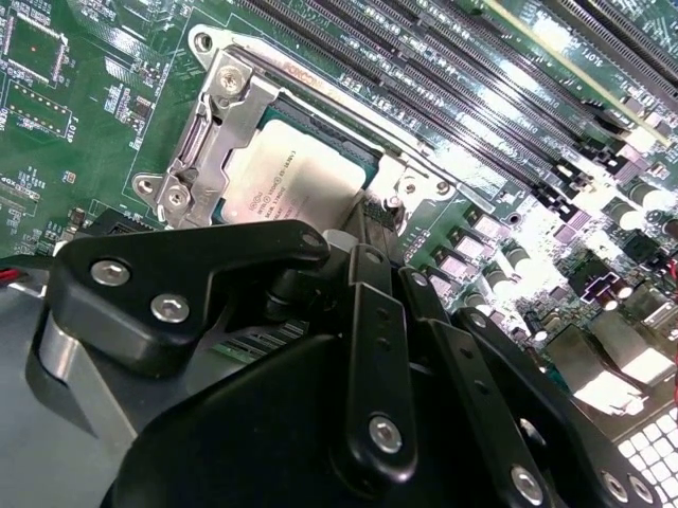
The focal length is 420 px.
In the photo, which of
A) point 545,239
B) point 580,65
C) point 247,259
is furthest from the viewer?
point 545,239

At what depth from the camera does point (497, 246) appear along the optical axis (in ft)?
0.547

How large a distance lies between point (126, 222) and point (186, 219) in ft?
0.080

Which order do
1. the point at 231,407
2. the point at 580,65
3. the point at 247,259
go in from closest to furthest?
the point at 231,407 → the point at 247,259 → the point at 580,65

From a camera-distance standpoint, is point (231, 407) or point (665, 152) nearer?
point (231, 407)

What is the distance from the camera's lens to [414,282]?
12.2 cm

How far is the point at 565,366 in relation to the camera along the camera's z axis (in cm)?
18.0

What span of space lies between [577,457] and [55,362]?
102 mm

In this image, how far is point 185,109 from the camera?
14.1cm

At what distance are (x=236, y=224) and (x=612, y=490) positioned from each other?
0.310ft

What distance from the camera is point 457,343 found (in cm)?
9.5

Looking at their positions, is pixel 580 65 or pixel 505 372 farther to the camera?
pixel 580 65

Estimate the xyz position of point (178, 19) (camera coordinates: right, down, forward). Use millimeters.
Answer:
(-49, -71, 127)

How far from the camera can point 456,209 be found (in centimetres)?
15.9

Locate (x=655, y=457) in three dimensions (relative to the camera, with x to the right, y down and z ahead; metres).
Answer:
(0.121, 0.079, 0.158)

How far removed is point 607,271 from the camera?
159 mm

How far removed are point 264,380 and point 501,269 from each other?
0.129 m

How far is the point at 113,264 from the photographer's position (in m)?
0.074

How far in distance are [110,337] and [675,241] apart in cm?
19.5

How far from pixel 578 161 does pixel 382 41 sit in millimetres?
78

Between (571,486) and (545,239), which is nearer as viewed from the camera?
(571,486)

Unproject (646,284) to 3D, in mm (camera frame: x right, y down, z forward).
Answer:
(128, 13, 171)

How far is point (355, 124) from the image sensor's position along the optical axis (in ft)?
0.464
